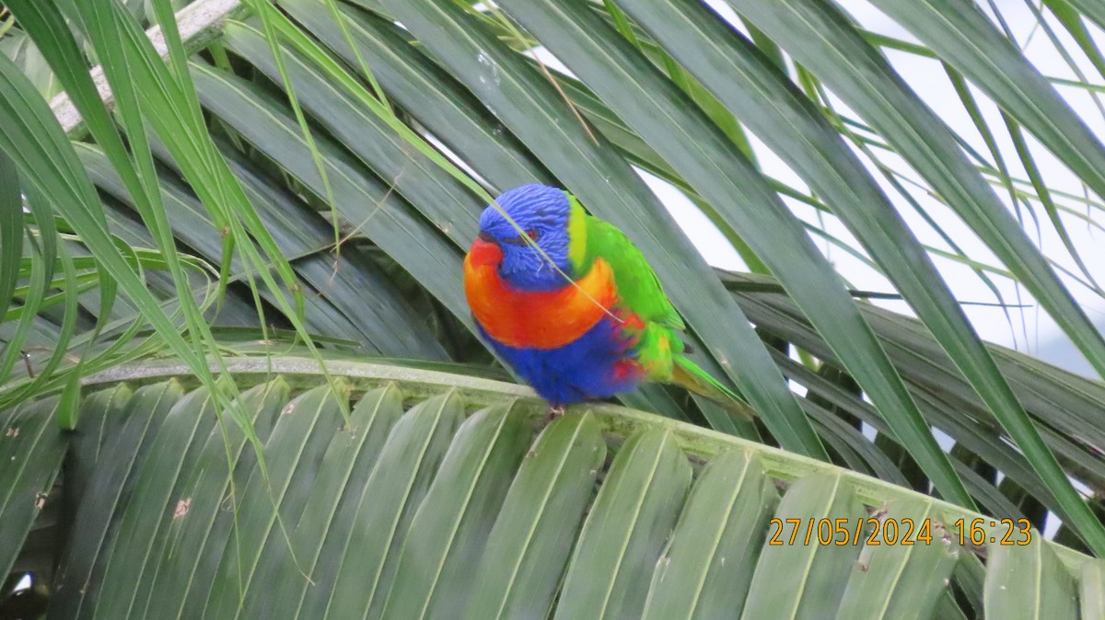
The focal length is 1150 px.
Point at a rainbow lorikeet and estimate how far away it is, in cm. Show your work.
Position in the image: (576, 312)
Edge pixels: (480, 222), (745, 409)
Size in the image = √((745 - 480)² + (409 - 222)²) = 324 px
Real size ≈ 20.0 cm
Distance from the camera = focal length × real size / size in the image = 1150 × 20.0 / 324 = 71.0 cm
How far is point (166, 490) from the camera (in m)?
0.60
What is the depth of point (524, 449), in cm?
59.3
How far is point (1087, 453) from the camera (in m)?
0.65
